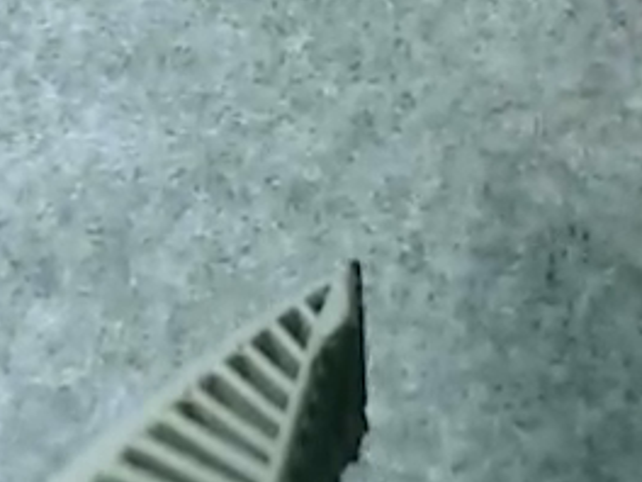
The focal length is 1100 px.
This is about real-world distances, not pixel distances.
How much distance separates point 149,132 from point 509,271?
0.189ft

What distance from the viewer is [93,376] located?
169mm

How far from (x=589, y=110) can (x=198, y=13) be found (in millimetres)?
61

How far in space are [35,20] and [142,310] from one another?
47 millimetres

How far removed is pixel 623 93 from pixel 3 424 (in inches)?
4.01

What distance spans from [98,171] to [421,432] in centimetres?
6.1

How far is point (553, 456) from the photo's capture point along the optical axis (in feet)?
0.506

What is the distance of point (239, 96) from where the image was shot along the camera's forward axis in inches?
6.54

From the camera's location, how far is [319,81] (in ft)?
0.536

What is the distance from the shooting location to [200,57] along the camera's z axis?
0.168 m

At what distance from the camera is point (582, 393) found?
0.153 meters

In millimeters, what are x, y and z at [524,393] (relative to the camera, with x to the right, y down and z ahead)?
(29, 22, 155)

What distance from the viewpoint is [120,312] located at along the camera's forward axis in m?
0.169

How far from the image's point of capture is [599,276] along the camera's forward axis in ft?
0.503

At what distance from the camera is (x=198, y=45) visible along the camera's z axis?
16.8cm

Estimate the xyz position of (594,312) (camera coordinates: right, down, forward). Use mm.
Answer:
(39, 10, 153)

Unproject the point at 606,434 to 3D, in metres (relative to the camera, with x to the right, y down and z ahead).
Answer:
(0.040, 0.027, 0.153)
